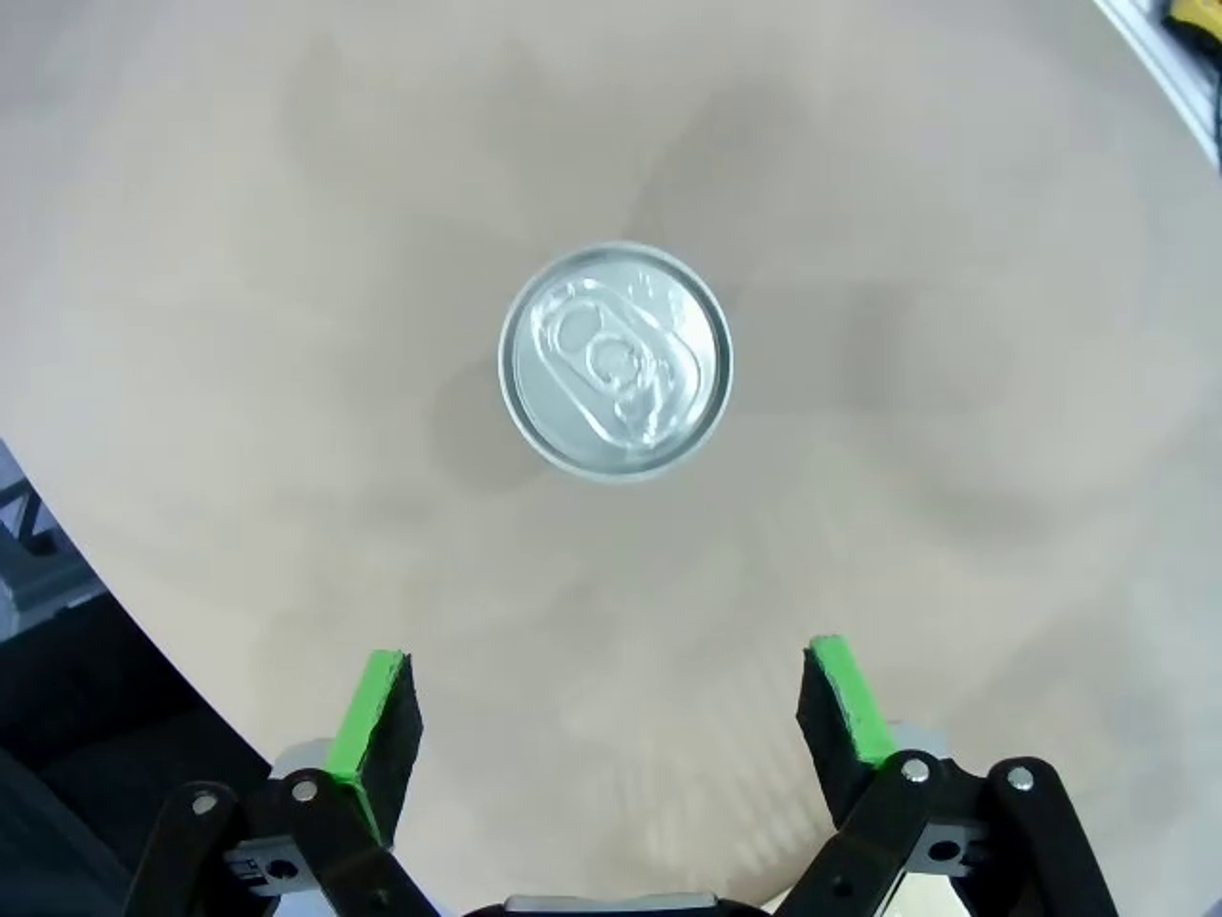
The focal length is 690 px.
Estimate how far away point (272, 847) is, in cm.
8.2
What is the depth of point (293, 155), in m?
0.266
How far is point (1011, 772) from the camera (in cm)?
8.6
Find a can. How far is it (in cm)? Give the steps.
Pixel: (617, 354)
Endpoints: (615, 243), (615, 480)
Size in the image = 480 - 243 = 237 px
Physical size ≈ 5.3 cm
Depth = focal length × physical size / size in the image = 690 × 5.3 / 237 = 15.4 cm
